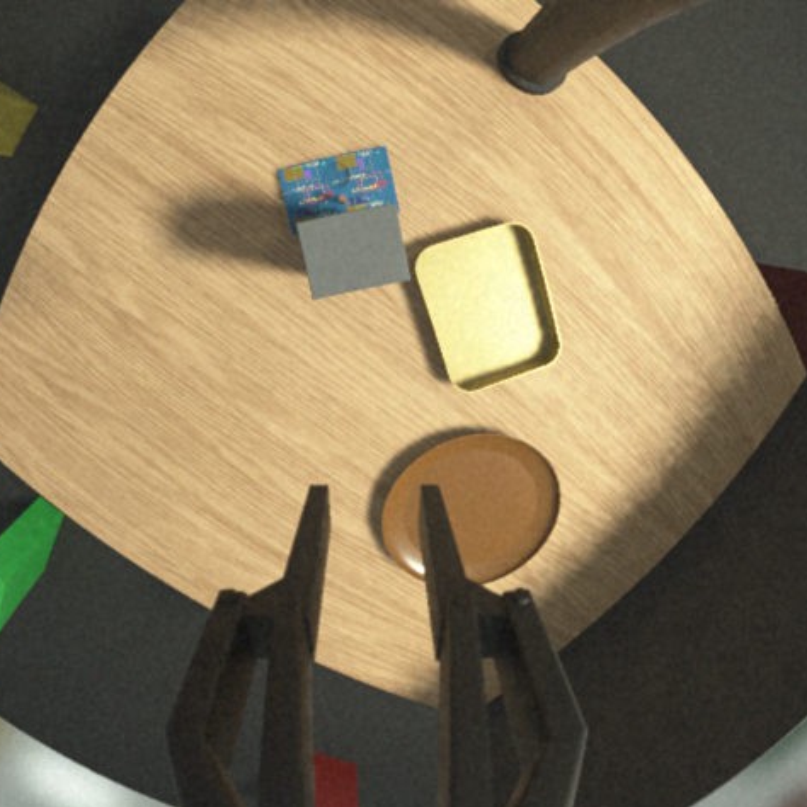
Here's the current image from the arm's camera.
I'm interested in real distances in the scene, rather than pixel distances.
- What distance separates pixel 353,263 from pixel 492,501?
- About 0.436 metres.
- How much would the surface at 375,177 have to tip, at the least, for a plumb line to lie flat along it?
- About 90°.
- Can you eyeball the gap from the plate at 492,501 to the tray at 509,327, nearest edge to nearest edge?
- About 0.058 metres.
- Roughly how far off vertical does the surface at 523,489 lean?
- About 90°.
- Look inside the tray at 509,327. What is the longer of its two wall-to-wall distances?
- About 0.180 metres.
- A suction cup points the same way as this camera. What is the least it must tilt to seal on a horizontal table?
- About 21°.
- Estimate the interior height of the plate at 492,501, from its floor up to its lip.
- About 0.018 metres.
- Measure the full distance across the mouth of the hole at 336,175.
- About 0.032 metres.
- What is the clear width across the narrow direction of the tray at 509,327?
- About 0.145 metres.
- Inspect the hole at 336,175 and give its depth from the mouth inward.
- About 0.004 metres.
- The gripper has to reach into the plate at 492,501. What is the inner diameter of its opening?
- About 0.259 metres.
